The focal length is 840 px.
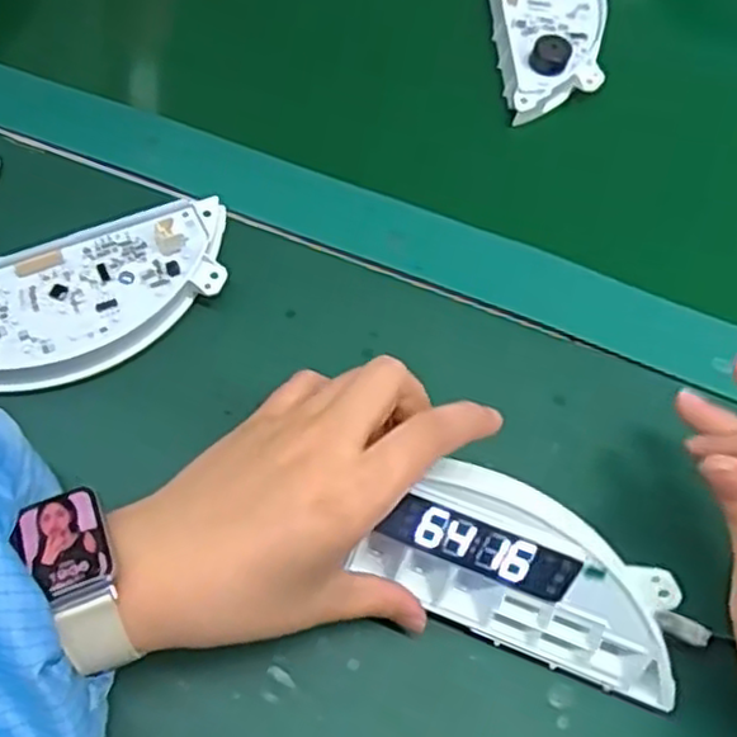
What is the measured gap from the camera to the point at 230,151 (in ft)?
1.436

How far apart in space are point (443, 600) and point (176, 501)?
0.390 feet

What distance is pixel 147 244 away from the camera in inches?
15.45

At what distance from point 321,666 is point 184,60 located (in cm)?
74.4

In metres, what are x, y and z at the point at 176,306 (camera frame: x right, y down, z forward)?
(-0.091, -0.029, 0.387)

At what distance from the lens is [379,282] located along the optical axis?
422 mm

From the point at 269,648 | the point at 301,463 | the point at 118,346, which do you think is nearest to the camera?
the point at 301,463

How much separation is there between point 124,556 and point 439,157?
700 mm

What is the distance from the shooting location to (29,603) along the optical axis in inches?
9.41

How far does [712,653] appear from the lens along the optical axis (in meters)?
0.356

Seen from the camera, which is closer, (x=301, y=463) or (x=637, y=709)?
(x=301, y=463)

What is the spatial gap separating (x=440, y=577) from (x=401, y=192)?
61.4 centimetres

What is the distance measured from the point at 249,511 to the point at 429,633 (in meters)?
0.110

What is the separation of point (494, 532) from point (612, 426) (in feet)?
0.376

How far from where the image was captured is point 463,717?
1.107 feet

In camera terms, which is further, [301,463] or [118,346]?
[118,346]

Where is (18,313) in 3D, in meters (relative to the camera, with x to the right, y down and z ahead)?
(-0.160, -0.025, 0.365)

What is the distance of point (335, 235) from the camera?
1.435 feet

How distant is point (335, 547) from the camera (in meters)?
0.284

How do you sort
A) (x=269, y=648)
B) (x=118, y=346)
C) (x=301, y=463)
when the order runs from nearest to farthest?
1. (x=301, y=463)
2. (x=269, y=648)
3. (x=118, y=346)

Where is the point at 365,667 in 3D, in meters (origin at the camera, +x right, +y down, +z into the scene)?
(-0.003, 0.120, 0.338)

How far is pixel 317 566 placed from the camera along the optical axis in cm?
28.4
